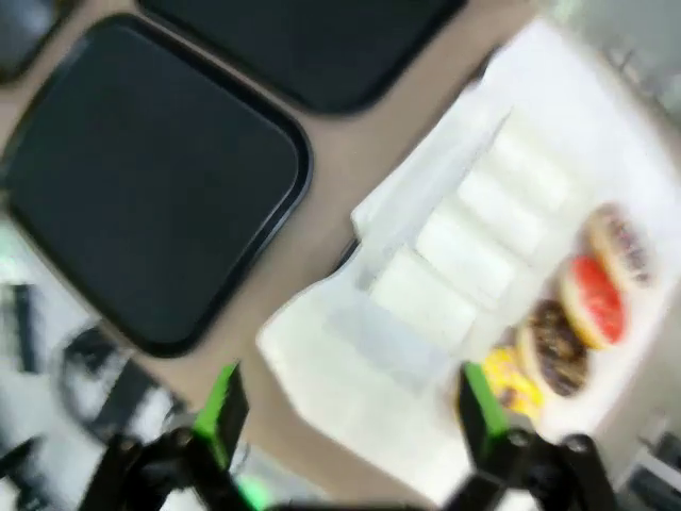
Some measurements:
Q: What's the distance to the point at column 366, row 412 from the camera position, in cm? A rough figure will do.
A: The depth is 28 centimetres.
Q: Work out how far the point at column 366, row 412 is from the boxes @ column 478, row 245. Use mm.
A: Looks like 146 millimetres.
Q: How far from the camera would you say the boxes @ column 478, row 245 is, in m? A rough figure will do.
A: 0.25 metres, roughly.
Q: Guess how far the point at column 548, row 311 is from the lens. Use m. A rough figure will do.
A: Somewhere near 0.26 metres.
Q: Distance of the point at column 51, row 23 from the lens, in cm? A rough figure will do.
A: Looks like 26 centimetres.
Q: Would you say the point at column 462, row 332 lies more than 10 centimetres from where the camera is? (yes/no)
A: yes
